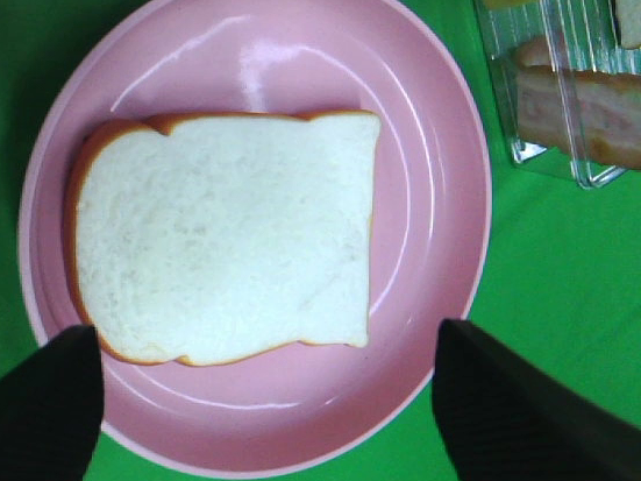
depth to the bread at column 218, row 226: 223 mm
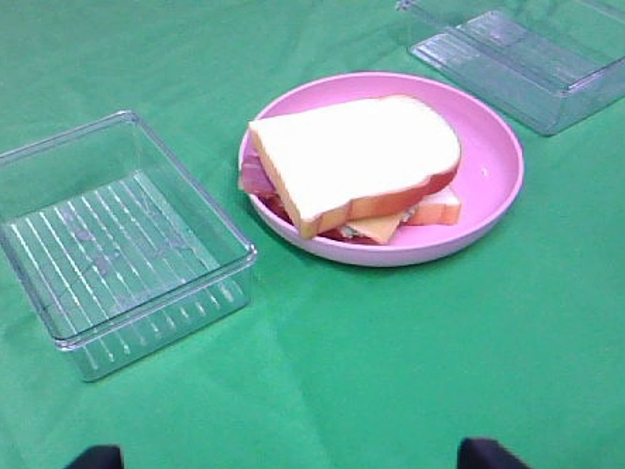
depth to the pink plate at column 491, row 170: 537 mm
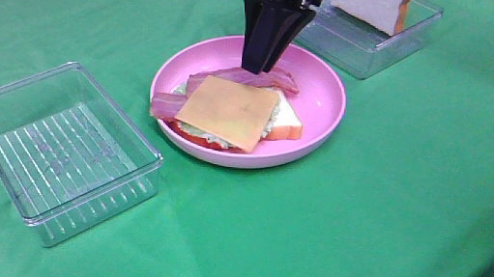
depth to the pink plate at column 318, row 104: 538 mm
